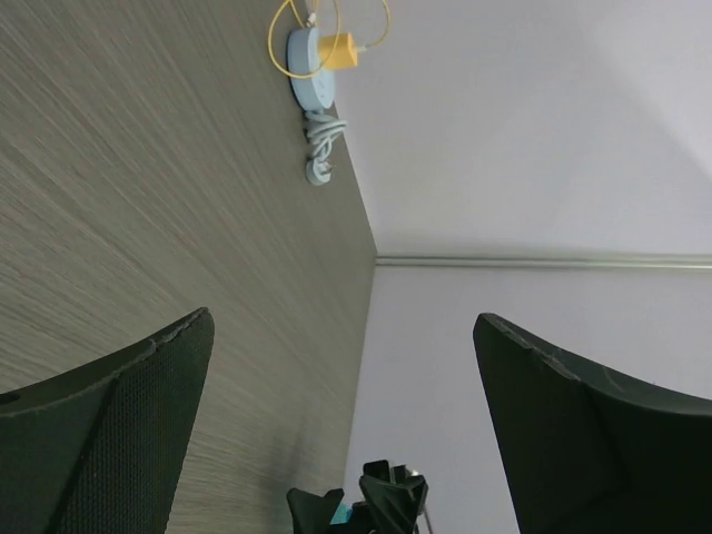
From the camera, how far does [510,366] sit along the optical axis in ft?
0.39

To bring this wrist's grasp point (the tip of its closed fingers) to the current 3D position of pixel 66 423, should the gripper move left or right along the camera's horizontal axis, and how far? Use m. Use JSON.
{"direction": "left", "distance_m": 0.045}

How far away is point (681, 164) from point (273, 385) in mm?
763

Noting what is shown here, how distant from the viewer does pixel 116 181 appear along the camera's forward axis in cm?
27.5

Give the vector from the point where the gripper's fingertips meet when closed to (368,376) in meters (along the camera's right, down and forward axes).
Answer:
(0.029, 0.222, 0.830)

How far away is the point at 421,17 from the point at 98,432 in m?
0.66

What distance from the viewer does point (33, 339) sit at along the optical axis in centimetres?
22.5

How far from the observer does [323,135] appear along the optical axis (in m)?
0.60

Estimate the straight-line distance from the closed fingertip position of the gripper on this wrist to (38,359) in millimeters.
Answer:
184

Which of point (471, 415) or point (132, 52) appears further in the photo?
point (471, 415)

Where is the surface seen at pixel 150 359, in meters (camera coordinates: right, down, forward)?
(-0.049, 0.021, 0.102)

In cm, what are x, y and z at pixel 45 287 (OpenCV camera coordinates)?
(-16.6, 1.0, 23.0)

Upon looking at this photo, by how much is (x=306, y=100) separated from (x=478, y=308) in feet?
2.13

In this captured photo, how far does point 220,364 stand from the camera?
15.62 inches

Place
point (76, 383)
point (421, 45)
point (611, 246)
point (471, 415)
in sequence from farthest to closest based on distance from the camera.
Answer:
1. point (611, 246)
2. point (471, 415)
3. point (421, 45)
4. point (76, 383)

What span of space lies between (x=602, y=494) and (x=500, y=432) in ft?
0.16

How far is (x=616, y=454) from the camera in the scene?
2.89 inches

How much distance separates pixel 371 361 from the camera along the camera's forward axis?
1.00 metres

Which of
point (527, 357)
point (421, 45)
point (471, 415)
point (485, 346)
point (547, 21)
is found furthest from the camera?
point (471, 415)

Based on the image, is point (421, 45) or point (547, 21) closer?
point (547, 21)

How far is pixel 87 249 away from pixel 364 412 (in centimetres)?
77.8

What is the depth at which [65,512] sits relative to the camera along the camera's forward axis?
72mm

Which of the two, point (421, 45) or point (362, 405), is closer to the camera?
point (421, 45)

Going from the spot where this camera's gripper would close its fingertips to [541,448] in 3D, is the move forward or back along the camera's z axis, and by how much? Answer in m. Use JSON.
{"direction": "back", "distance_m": 0.049}

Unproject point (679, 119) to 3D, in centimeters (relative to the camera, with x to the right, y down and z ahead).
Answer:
(50.0, -23.3, 67.0)

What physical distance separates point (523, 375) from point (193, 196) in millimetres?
315

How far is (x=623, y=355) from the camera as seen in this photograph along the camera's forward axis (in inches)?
35.14
